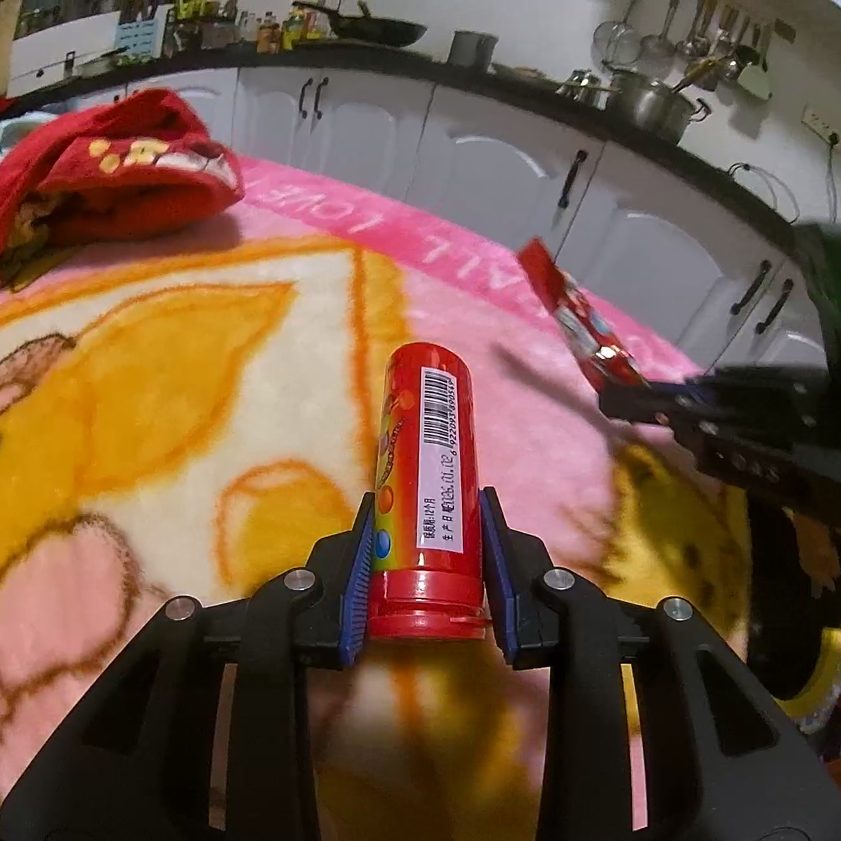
Q: Which way, right or left, is the correct direction to pan the camera to centre the torn red foil snack wrapper at <598, 351>?
A: right
Q: Suppose each object is pasted where the other one was. Is the torn red foil snack wrapper at <598, 351> now to the left or right of the red candy tube at <425, 576>?
A: left
Q: Of the red candy tube at <425, 576> and the torn red foil snack wrapper at <598, 351>, is the torn red foil snack wrapper at <598, 351> the one that isn't nearer the camera?
A: yes
Q: Which would a tape measure from the camera show a smaller reading for, the red candy tube at <425, 576> or the torn red foil snack wrapper at <598, 351>?
A: the red candy tube
